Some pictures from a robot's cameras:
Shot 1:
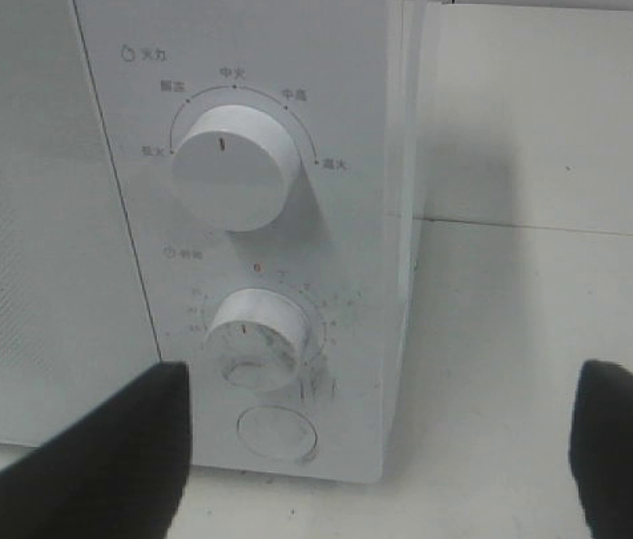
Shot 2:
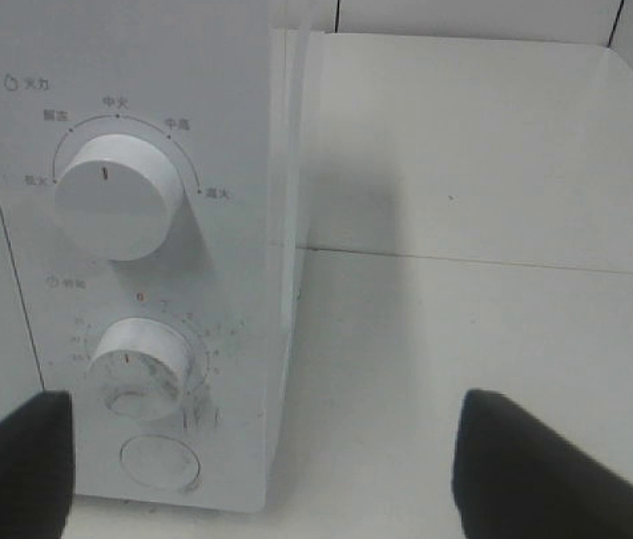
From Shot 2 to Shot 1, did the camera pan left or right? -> left
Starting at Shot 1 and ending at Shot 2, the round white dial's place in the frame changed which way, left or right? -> left
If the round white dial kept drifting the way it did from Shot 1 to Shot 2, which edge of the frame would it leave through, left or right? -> left
